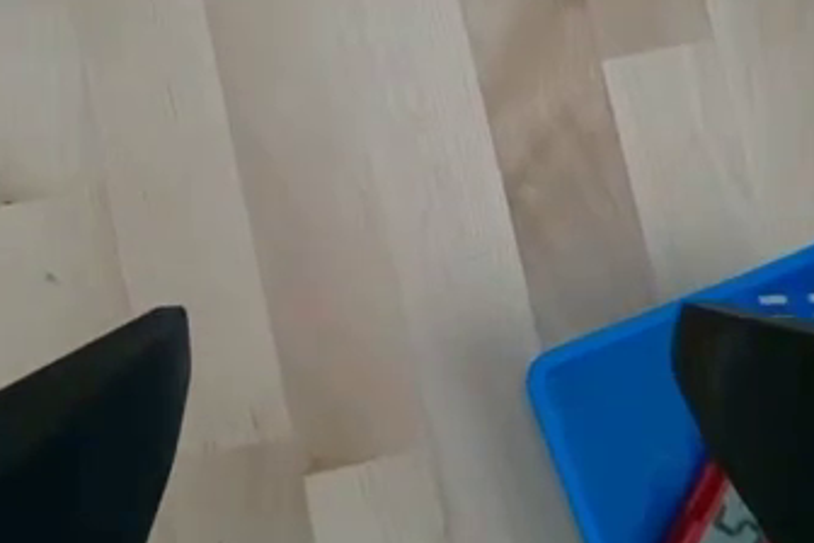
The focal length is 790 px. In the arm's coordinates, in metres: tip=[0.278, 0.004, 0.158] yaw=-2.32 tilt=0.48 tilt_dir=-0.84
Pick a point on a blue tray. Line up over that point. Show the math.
Blue tray: at (626, 449)
Going straight down, the gripper lands at: (373, 321)
Error right in the picture ≈ 0.091 m
Error up in the picture ≈ -0.045 m
Picture right, in the arm's axes = (cos(yaw), sin(yaw)) = (cos(-2.32), sin(-2.32)) = (-0.681, -0.732)
Picture up, in the arm's axes = (-sin(yaw), cos(yaw)) = (0.732, -0.681)
Move = error right × picture right + error up × picture up = 0.091 × (-0.681, -0.732) + (-0.045) × (0.732, -0.681) = (-0.095, -0.036) m
Target = tip + move = (0.278, 0.004) + (-0.095, -0.036) = (0.183, -0.032) m
Length of the move = √((-0.095)² + (-0.036)²) = 0.102 m
Already lined up (within 0.02 m)? 0.102 ≥ 0.02, so no
